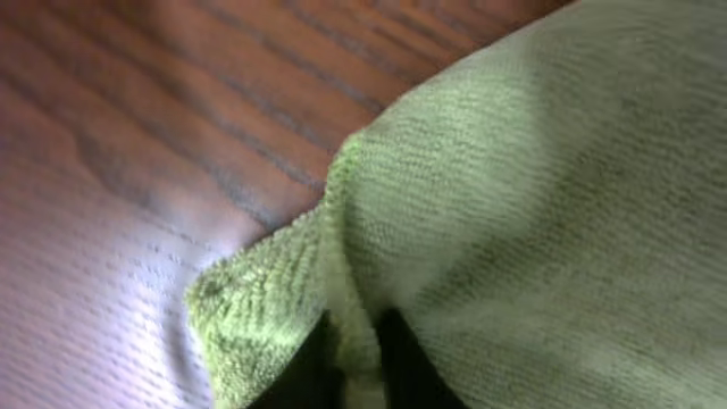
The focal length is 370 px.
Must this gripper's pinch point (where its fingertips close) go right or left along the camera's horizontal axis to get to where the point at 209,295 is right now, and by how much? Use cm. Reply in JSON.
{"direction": "left", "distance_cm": 4.5}

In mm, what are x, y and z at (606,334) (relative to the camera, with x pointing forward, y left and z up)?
(100, -67, -36)

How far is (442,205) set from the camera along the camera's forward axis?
10.0 centimetres

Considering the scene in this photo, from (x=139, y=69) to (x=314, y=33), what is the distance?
55mm

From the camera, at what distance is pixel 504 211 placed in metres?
0.10

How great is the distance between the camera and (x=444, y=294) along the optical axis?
0.10m

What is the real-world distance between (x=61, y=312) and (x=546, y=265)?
15.0 cm

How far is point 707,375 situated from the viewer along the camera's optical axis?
9.6 centimetres

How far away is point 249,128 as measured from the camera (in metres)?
0.11

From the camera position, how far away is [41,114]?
0.11 meters

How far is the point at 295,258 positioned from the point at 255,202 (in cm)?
2.4

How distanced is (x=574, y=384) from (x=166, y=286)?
4.95 inches

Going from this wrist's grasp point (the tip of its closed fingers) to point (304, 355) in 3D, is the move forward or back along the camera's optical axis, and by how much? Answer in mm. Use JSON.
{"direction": "back", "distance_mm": 26}

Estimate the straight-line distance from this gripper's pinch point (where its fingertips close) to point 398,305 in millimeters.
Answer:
14

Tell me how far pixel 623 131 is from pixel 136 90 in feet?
0.46

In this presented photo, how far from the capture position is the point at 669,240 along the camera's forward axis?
0.09m

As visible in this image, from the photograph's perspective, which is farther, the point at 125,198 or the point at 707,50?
the point at 125,198

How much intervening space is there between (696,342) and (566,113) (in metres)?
0.07

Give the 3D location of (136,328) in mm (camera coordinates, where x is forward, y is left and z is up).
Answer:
(118, 72, -41)

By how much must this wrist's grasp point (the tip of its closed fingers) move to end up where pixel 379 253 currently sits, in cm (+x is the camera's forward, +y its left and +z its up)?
(0.4, -0.5, 2.1)

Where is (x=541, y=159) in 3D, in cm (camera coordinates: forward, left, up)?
(9.9, -4.9, 1.2)

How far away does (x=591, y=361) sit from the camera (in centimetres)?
10.2

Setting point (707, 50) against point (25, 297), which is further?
point (25, 297)

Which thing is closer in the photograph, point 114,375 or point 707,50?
point 707,50

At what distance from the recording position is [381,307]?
10.0 centimetres
